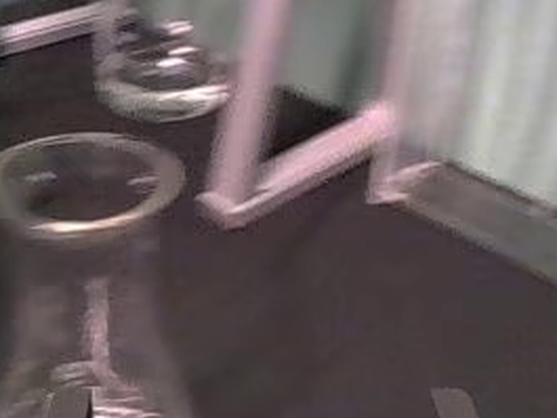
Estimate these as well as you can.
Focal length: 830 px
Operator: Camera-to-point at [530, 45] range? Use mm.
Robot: 450mm.
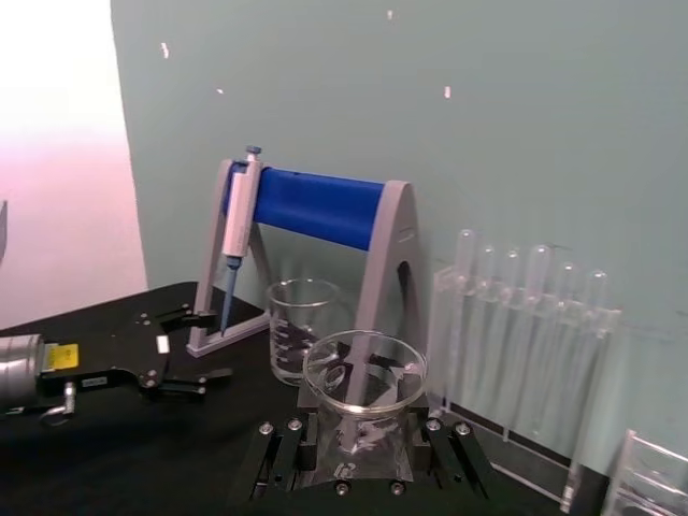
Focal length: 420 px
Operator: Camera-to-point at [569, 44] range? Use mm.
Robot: 355mm.
